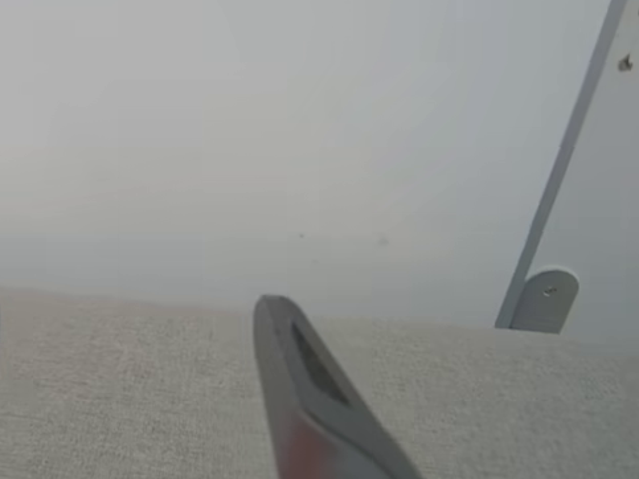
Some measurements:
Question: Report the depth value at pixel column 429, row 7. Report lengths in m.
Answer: Roughly 0.438 metres.

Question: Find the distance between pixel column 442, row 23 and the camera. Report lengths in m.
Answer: About 0.446 metres from the camera.

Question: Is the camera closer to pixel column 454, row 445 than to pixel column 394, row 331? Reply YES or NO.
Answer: YES

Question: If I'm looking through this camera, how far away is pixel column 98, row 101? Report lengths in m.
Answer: Estimated at 0.450 metres.

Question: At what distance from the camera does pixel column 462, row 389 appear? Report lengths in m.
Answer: Close to 0.364 metres.

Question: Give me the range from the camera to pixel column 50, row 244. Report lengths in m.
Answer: The depth is 0.516 metres.

